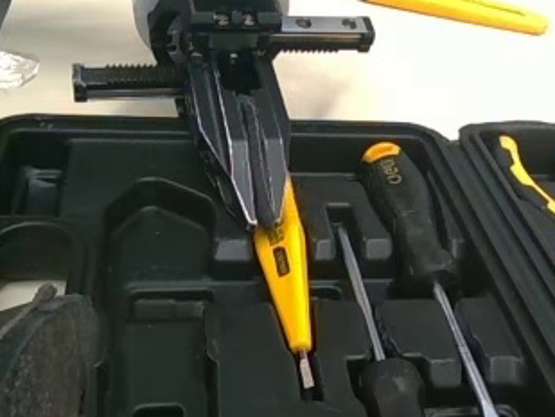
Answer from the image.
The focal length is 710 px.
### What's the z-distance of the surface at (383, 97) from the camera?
It's about 40 centimeters away.

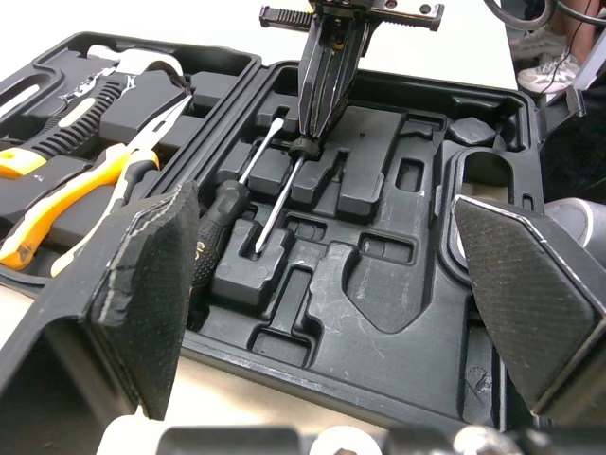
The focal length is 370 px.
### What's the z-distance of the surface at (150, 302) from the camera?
It's about 7 centimeters away.

